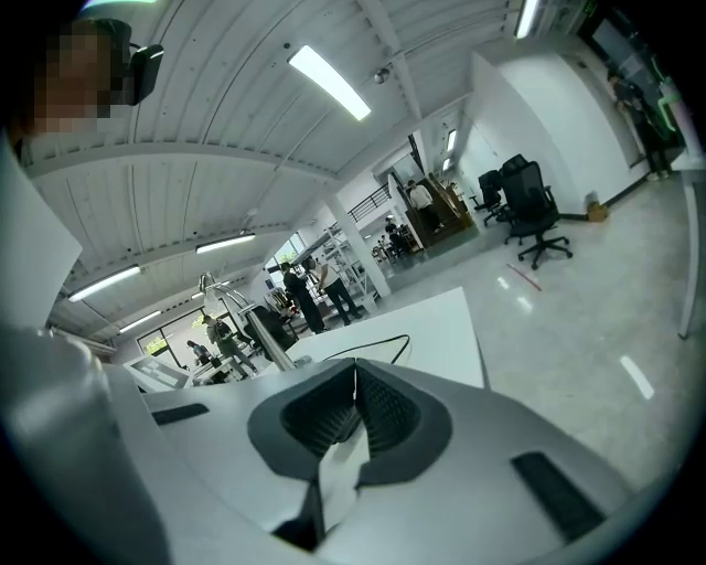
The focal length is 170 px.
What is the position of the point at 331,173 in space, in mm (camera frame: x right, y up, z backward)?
(-473, 2132, -3045)

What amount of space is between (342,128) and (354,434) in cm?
309.4

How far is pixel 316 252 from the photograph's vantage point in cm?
395.4

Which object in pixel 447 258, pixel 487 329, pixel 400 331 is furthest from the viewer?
pixel 447 258

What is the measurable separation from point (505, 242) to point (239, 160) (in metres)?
3.910

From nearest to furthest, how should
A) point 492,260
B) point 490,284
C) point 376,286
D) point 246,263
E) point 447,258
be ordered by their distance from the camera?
point 490,284 → point 492,260 → point 447,258 → point 376,286 → point 246,263

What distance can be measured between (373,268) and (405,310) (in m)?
3.161

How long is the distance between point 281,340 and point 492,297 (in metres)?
2.688

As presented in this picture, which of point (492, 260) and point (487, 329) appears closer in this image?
point (487, 329)

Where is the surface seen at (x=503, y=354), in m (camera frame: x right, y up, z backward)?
(1.021, -0.522, -0.861)

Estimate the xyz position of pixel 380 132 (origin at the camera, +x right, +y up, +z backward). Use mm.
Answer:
(458, 2653, -2448)

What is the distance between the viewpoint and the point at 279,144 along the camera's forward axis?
1.746 metres

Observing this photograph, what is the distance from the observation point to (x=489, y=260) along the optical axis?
6.831 feet

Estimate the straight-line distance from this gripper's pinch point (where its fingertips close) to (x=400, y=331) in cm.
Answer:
31.7

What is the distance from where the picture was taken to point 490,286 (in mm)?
1603

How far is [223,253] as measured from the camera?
135.09 inches

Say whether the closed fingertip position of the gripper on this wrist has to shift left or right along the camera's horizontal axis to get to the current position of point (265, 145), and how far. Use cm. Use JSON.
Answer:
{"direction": "left", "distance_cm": 113.2}

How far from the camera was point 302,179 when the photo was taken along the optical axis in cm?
280.6

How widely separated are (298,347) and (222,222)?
123.06 inches

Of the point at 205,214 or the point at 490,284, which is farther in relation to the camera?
the point at 205,214

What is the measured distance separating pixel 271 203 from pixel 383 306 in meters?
3.003

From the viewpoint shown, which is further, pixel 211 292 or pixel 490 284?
pixel 490 284

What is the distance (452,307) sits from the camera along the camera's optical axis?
0.346 m

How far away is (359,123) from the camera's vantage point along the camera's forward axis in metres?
2.024

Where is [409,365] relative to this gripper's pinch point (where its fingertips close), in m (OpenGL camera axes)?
(0.103, -0.099, -0.158)

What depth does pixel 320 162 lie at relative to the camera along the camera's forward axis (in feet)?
8.506

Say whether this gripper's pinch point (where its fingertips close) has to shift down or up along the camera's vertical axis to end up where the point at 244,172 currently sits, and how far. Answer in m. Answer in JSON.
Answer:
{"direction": "up", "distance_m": 1.552}
